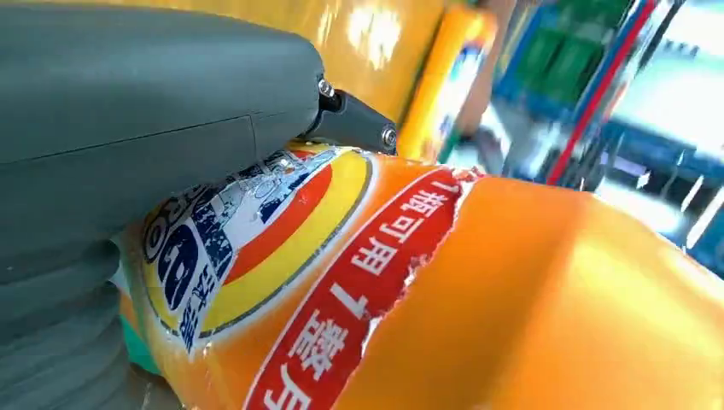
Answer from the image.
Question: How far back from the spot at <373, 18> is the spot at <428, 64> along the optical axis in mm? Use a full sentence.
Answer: Along the optical axis, the spot at <428, 64> lies beyond the spot at <373, 18> by 143 mm.

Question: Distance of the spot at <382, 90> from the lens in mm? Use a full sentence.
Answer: The spot at <382, 90> has a depth from the camera of 524 mm.

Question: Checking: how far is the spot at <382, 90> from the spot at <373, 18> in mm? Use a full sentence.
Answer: The 3D distance between the spot at <382, 90> and the spot at <373, 18> comes to 109 mm.

